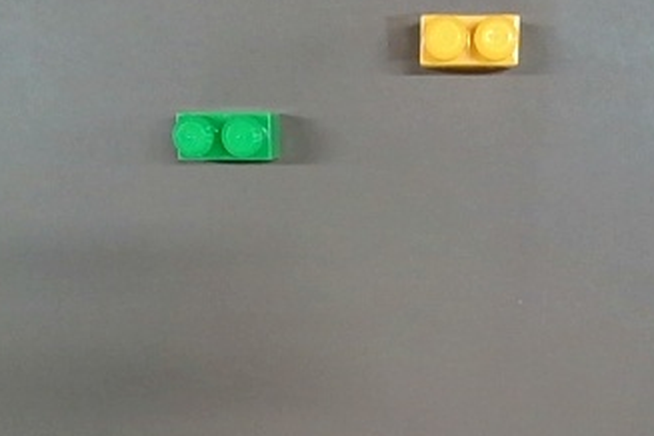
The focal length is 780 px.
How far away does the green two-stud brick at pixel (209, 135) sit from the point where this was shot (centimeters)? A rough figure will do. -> 49 cm.
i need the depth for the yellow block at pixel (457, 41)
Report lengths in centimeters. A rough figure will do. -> 49 cm.
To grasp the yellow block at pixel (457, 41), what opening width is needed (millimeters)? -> 34 mm.
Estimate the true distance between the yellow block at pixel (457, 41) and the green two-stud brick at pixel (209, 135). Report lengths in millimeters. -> 167 mm.
